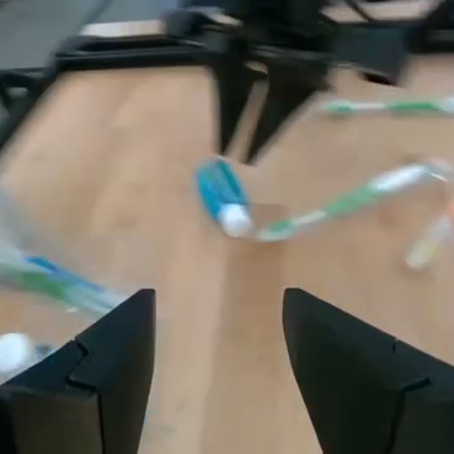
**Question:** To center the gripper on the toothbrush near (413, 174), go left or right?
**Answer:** Right.

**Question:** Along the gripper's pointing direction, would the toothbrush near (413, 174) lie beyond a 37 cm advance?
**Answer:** No.

